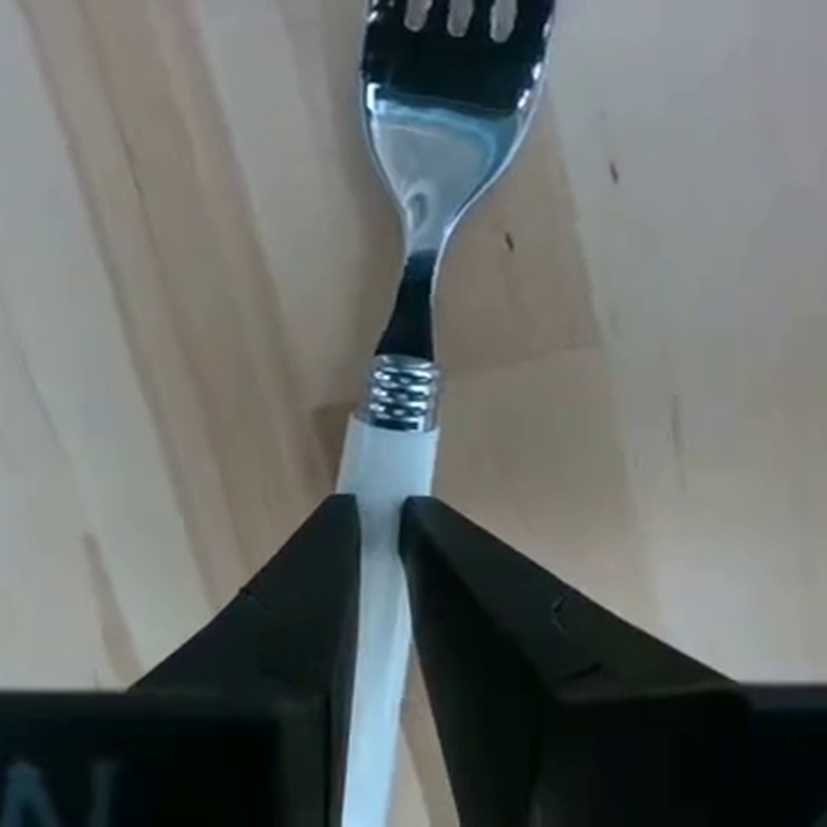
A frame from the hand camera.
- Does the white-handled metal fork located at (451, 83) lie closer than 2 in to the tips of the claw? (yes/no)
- no
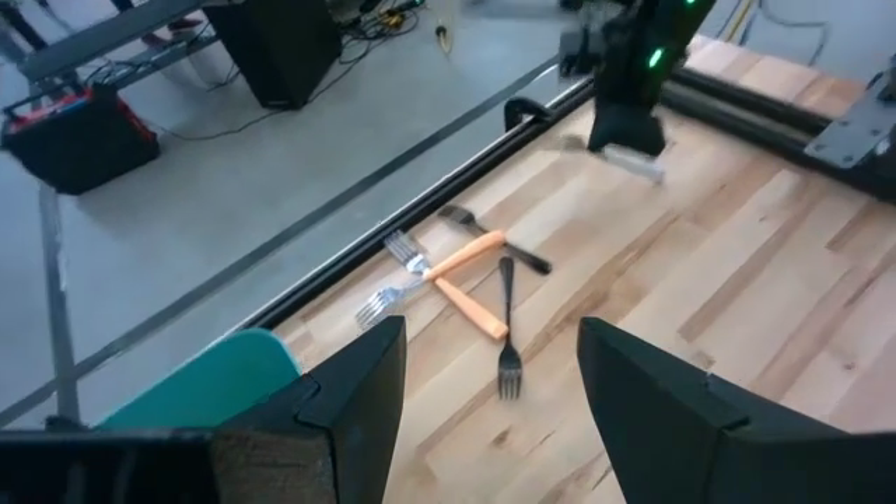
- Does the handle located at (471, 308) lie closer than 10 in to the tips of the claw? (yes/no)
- no
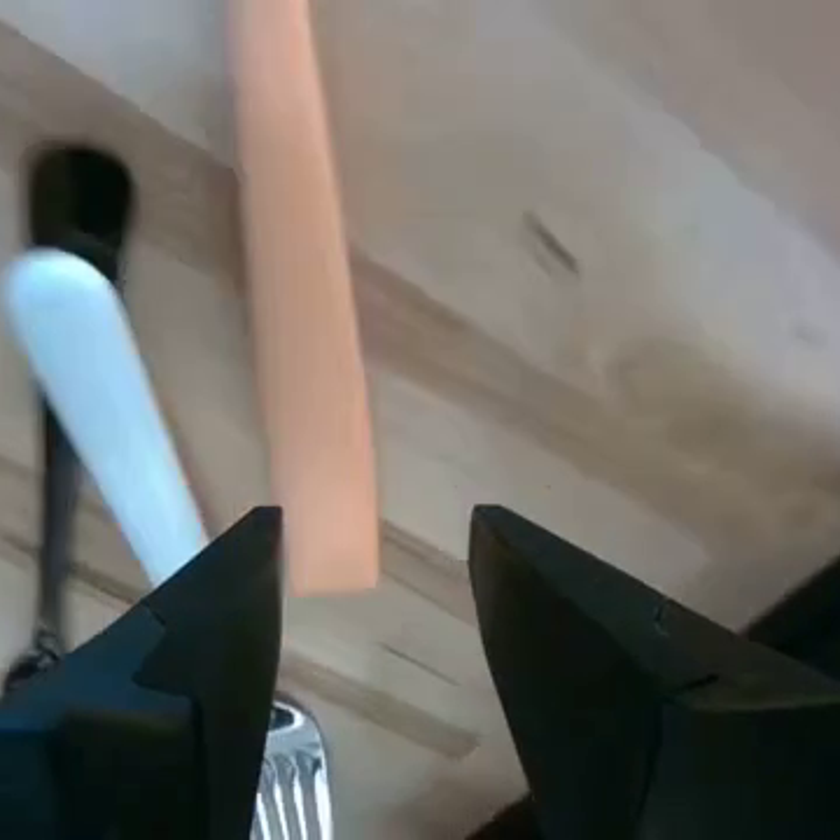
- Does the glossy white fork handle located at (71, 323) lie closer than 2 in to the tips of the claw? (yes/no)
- no
